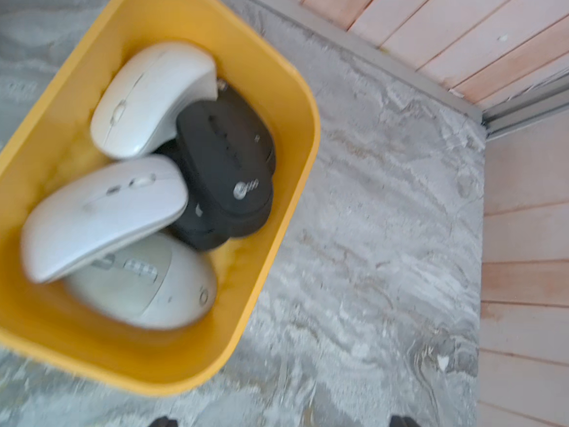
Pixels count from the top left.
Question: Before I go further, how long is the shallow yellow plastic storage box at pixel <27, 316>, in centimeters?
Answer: Around 24.8 cm.

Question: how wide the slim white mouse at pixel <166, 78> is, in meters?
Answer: Around 0.054 m.

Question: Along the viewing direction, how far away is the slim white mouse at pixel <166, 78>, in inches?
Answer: Around 9.3 in.

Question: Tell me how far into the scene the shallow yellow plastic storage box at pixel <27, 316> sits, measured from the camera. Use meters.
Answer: Around 0.197 m.

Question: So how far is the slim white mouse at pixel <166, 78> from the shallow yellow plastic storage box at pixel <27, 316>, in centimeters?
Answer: Around 17.2 cm.

